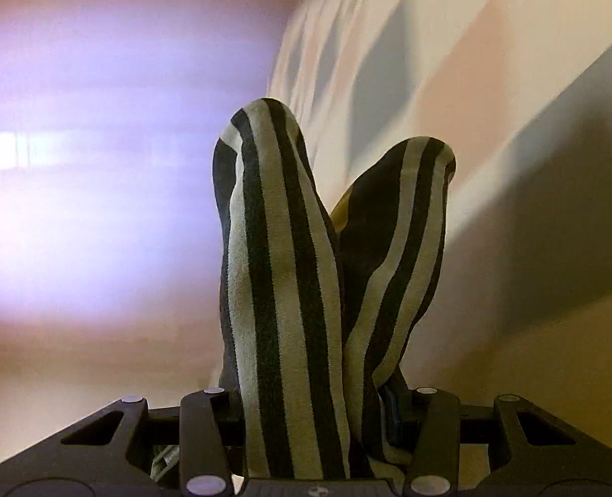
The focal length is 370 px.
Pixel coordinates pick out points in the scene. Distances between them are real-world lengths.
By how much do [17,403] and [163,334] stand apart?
46.63 inches

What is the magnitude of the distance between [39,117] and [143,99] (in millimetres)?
573

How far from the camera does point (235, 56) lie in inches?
61.75

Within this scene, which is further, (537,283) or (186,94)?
(186,94)

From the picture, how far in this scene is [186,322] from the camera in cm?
232.7

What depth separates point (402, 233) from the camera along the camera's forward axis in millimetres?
109

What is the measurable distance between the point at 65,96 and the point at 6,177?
1.888 feet

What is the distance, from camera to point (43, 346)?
81.75 inches

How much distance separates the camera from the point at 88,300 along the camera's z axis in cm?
206.9

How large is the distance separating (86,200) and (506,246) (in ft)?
6.722

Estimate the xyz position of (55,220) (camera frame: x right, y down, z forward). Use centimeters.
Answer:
(-138.9, -19.4, 176.4)

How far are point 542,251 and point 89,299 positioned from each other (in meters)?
2.424

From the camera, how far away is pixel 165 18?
4.547 ft

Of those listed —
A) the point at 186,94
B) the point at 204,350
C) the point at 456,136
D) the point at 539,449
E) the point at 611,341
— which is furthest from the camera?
the point at 204,350

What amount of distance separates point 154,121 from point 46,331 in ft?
5.255

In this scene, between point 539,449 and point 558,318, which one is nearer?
point 539,449

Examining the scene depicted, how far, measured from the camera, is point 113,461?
0.055m

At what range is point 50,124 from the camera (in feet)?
4.931

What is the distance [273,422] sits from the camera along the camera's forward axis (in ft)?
0.264

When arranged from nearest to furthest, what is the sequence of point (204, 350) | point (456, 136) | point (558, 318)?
point (558, 318) → point (456, 136) → point (204, 350)

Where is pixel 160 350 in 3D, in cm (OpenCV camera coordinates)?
(-100.6, 68.0, 238.9)

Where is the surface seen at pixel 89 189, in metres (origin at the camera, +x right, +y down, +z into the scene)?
(-1.137, -0.336, 1.738)
